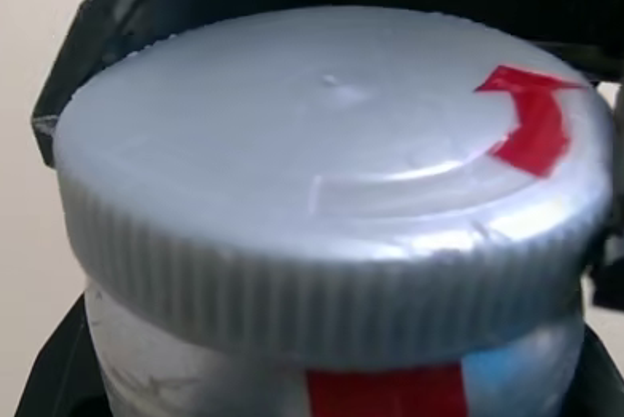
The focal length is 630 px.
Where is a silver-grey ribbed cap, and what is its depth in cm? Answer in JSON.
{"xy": [363, 189], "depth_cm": 5.8}
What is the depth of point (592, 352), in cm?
8.1
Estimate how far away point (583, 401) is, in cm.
7.5
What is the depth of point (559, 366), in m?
0.069
